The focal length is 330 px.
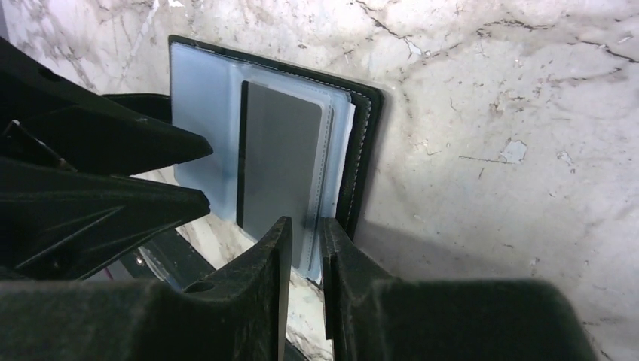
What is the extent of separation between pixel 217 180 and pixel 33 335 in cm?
17.7

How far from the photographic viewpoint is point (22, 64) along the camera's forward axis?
0.147 meters

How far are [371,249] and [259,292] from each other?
0.285 ft

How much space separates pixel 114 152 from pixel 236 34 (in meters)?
0.092

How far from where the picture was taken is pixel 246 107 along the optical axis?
0.169 metres

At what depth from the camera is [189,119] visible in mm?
206

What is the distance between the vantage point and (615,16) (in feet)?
0.269

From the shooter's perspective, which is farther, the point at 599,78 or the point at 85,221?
the point at 85,221

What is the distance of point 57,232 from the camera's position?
0.461ft

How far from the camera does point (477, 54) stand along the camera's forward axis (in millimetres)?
104

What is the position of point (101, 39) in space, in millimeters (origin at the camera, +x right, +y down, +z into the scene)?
(-195, -127, 285)

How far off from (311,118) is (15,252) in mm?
136

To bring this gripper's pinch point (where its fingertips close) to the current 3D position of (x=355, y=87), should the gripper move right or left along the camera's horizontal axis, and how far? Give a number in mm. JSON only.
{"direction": "right", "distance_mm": 20}

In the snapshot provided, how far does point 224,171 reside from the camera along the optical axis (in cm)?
19.5

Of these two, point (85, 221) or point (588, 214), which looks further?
point (85, 221)

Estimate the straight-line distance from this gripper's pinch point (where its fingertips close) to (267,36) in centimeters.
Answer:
9.2

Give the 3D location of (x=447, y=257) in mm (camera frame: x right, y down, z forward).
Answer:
(49, 29, 127)

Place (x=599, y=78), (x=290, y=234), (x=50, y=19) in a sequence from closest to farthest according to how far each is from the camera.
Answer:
(x=599, y=78), (x=290, y=234), (x=50, y=19)

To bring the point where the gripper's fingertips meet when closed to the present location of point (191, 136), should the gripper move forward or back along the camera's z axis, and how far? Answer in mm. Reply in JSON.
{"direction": "forward", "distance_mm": 32}

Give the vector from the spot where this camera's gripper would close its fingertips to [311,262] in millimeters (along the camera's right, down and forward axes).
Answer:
(1, 23, 20)

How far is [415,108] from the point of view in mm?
121

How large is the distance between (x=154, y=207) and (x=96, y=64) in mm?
242

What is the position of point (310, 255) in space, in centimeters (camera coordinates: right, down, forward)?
(-0.6, 3.7, 16.7)

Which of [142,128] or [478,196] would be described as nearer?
[478,196]

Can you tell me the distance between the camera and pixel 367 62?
128mm

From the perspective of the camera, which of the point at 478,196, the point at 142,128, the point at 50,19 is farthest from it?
the point at 50,19
